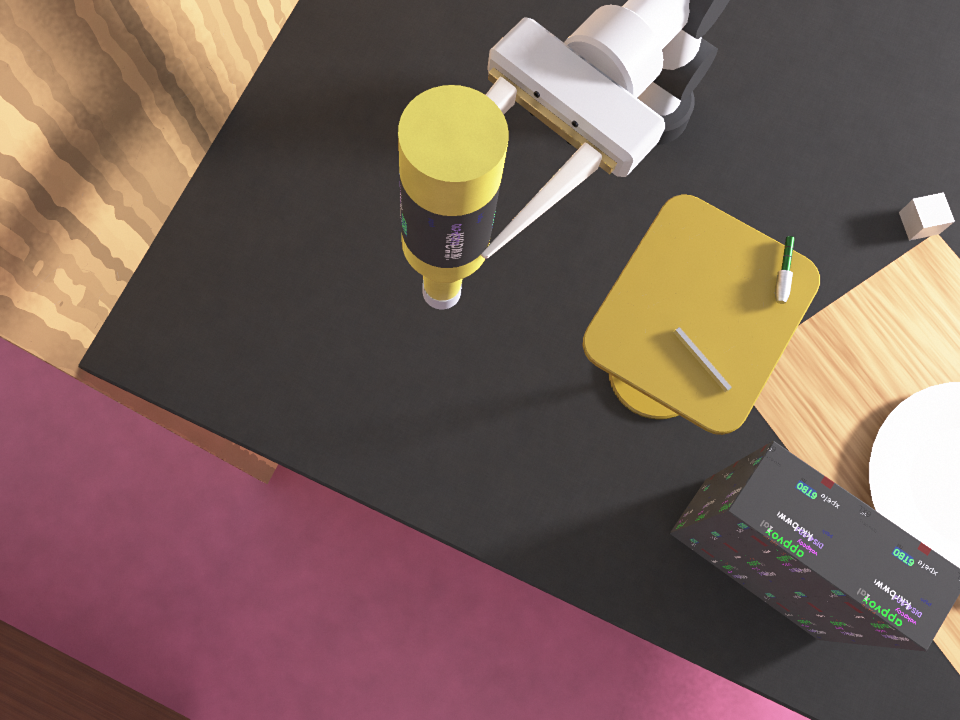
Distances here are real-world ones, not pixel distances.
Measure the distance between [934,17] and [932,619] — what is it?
67.5cm

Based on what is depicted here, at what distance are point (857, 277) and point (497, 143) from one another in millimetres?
542

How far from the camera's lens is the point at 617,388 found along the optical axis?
855 millimetres

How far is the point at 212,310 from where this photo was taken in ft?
2.906

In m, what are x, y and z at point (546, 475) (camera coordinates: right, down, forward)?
(0.062, 0.108, 0.842)

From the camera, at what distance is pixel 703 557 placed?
819 mm

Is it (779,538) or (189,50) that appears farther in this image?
(189,50)

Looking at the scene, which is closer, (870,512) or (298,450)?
(870,512)

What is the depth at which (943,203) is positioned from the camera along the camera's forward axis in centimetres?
87.7

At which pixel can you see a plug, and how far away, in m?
(785, 273), 0.678 m

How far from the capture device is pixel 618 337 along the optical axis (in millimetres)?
677

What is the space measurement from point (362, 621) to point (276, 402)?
83.8cm

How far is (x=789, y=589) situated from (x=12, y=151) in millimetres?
676

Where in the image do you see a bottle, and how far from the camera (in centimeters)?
(449, 185), 48.5 centimeters

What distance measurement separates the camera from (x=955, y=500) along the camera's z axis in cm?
82.9

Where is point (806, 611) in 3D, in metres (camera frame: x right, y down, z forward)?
(0.266, 0.205, 0.735)

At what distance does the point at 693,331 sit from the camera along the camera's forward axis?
678 millimetres

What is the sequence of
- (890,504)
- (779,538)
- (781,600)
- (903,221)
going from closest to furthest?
(779,538), (781,600), (890,504), (903,221)

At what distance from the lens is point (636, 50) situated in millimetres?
619
